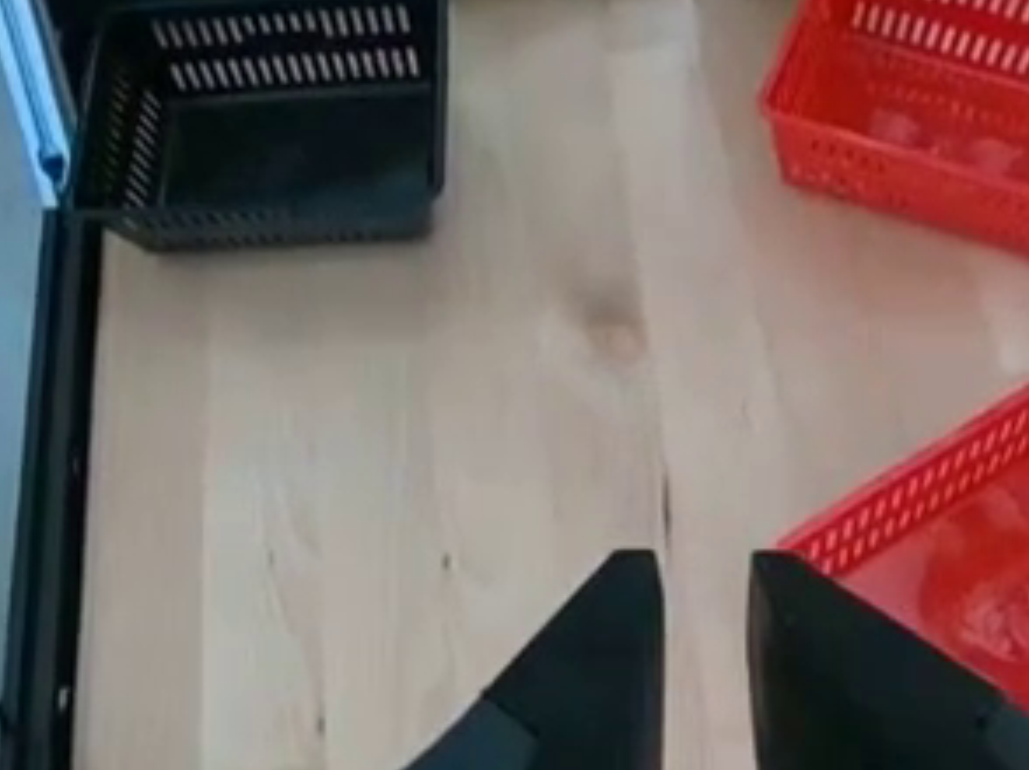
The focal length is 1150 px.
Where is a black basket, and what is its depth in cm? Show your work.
Location: (267, 103)
Edges: (81, 131), (441, 111)
Span in the image = sqrt((441 - 81)^2 + (131 - 111)^2) = 361 px
Physical span ≈ 15.6 cm
Depth = focal length * physical span / span in the image = 1150 * 15.6 / 361 = 49.7 cm
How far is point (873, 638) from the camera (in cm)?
8.6
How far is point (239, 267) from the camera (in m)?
0.507
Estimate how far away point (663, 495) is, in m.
0.454
